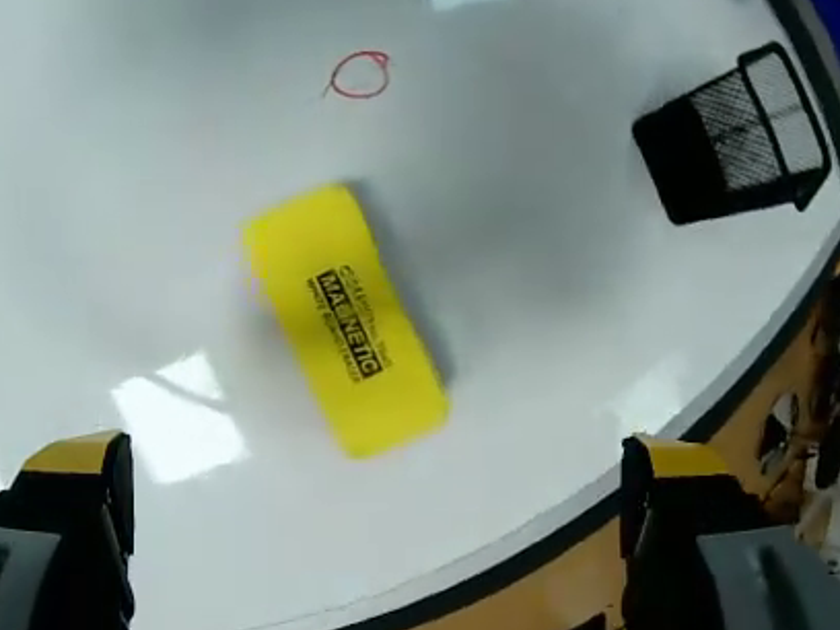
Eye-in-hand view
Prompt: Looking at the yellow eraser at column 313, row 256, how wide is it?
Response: 0.046 m

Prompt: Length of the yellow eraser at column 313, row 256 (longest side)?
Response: 0.109 m

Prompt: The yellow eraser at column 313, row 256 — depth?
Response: 0.171 m

